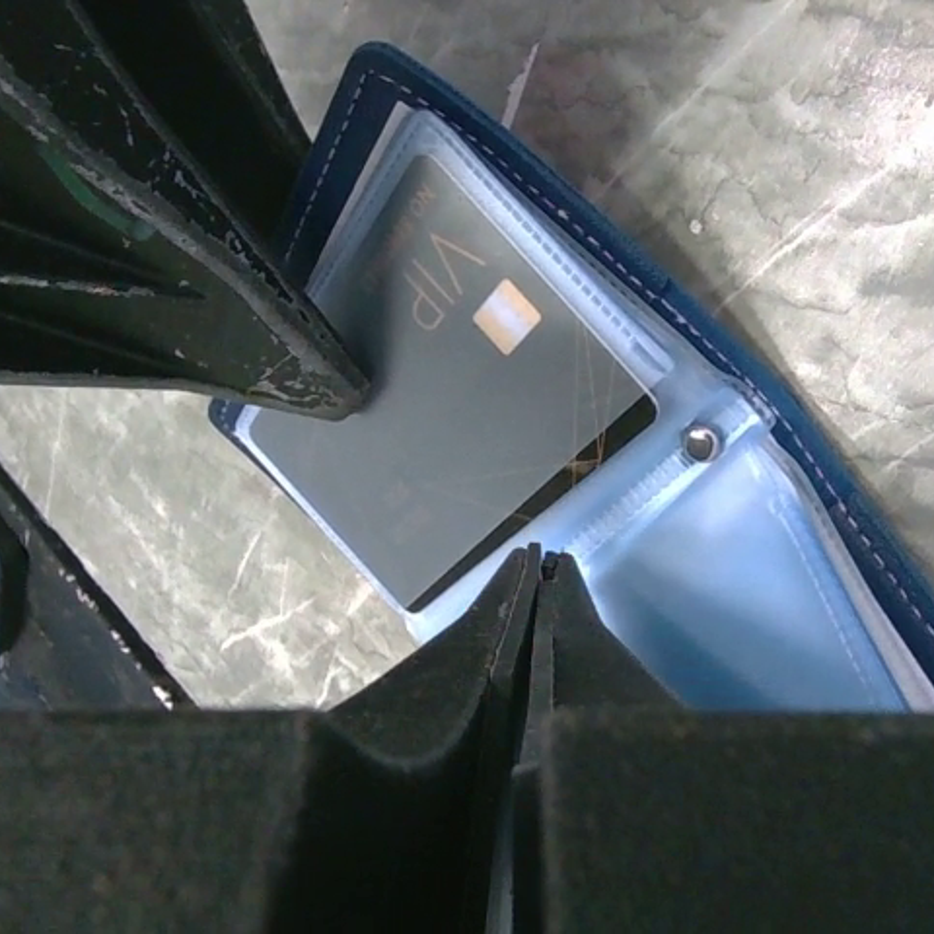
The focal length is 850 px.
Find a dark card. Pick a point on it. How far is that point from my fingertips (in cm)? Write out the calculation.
Where the fingertips would meet: at (541, 569), depth ~ 14.9 cm
Dark card: at (508, 403), depth ~ 14.5 cm
Forward = object depth - fingertip depth = 14.5 - 14.9 = -0.4 cm
Right of the fingertips ~ -0.5 cm
Down from the fingertips ~ -2.9 cm
Total distance = sqrt(forward**2 + right**2 + down**2) = sqrt((-0.4)**2 + (-0.5)**2 + (-2.9)**2) = 3.0 cm
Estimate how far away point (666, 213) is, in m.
0.139
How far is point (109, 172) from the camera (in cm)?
10.1
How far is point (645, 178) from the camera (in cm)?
14.0
